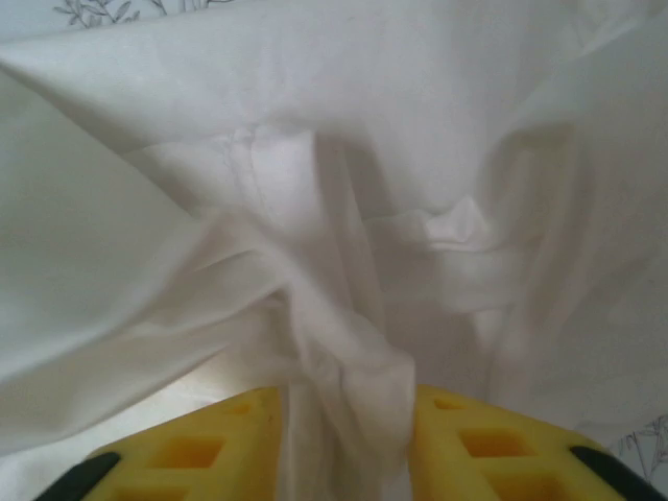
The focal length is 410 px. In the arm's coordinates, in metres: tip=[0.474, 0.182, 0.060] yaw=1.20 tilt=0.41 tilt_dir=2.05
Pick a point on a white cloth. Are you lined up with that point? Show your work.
White cloth: pixel (523, 282)
Where the gripper would land: (340, 402)
Error right in the image ≈ 0.077 m
Error up in the image ≈ 0.016 m
Image right, in the arm's axes = (cos(yaw), sin(yaw)) = (cos(1.20), sin(1.20)) = (0.362, 0.932)
Image up, in the arm's axes = (-sin(yaw), cos(yaw)) = (-0.932, 0.362)
Move = error right × image right + error up × image up = 0.077 × (0.362, 0.932) + 0.016 × (-0.932, 0.362) = (0.013, 0.078) m
Target = tip + move = (0.474, 0.182) + (0.013, 0.078) = (0.487, 0.260) m
Length of the move = √(0.013² + 0.078²) = 0.079 m
Lined up (within 0.02 m)? 0.079 ≥ 0.02, so no
